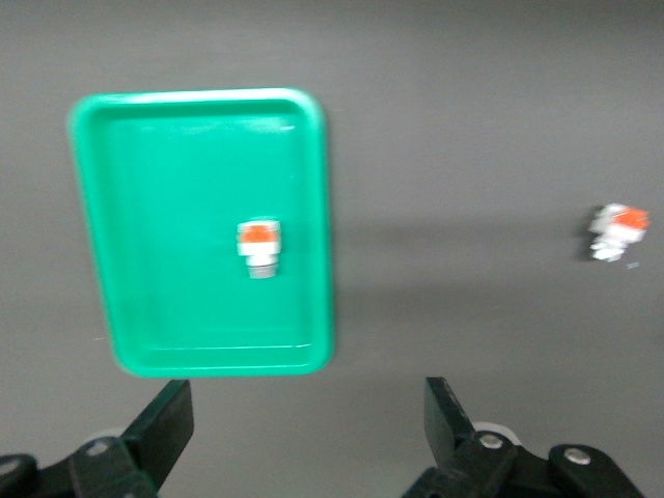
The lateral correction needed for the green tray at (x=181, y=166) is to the left.
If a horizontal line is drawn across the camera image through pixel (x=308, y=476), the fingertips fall above it.
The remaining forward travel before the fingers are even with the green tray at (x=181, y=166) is 30 cm.
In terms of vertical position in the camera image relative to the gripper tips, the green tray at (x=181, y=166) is further up.
